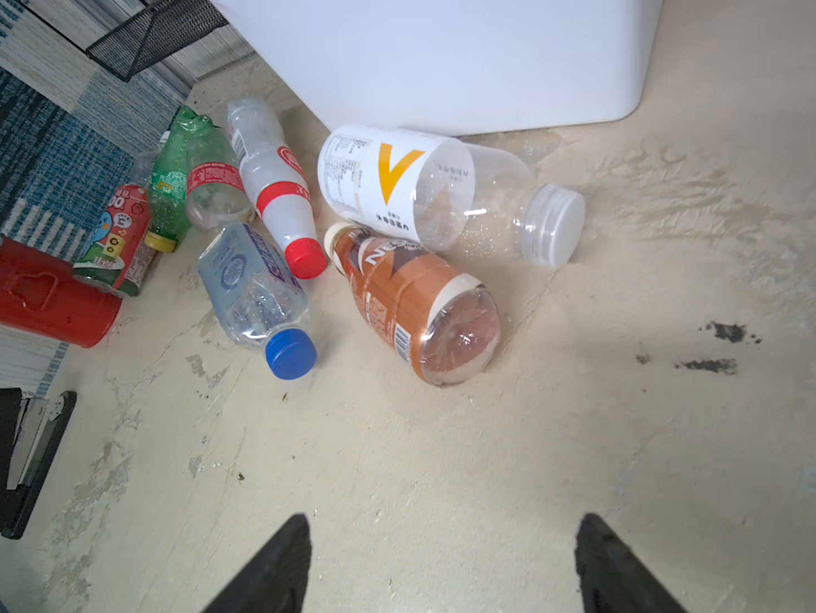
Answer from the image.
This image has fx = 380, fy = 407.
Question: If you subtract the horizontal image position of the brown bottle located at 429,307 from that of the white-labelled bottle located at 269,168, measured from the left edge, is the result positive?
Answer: no

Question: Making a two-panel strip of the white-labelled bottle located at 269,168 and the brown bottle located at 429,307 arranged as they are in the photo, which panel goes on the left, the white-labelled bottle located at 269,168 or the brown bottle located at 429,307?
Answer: the white-labelled bottle

